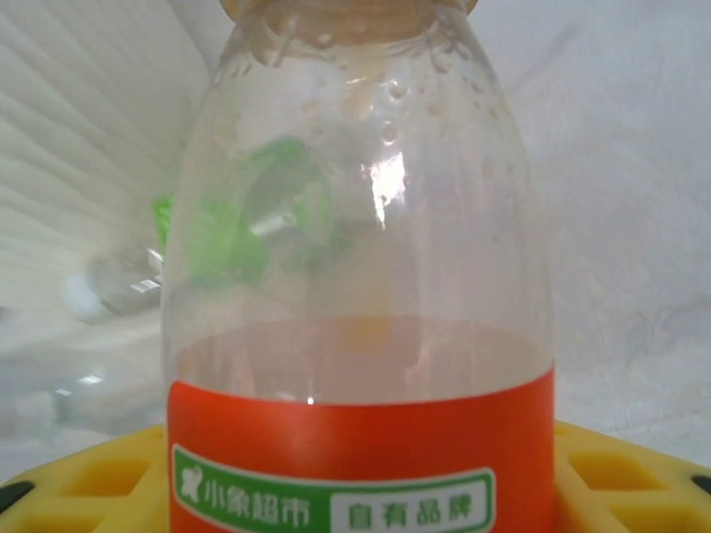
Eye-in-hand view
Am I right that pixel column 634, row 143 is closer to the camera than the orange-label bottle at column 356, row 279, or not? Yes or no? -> no
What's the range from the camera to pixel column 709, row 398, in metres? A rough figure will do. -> around 0.18 m
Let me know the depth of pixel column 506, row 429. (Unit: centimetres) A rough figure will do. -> around 5 cm
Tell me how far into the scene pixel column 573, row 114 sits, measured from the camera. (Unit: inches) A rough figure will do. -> around 9 in
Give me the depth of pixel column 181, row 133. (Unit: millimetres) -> around 243 mm
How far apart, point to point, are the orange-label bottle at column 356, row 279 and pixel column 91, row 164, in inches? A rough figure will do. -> around 7 in
